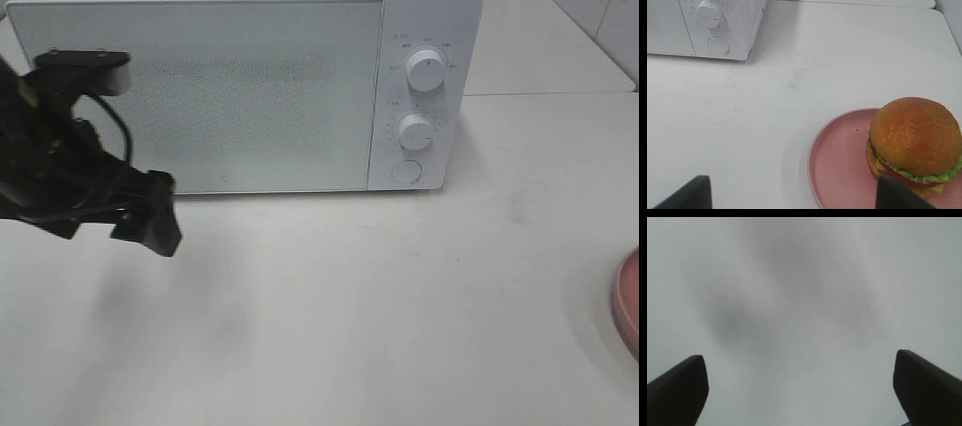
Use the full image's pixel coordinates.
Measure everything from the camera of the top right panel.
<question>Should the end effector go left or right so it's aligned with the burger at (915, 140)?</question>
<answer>right</answer>
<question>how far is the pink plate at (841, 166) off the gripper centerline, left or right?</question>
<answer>right by 6.7 cm</answer>
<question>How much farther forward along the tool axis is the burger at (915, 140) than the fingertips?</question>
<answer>17.3 cm</answer>
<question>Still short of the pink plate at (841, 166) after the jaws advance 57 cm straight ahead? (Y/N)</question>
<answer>N</answer>
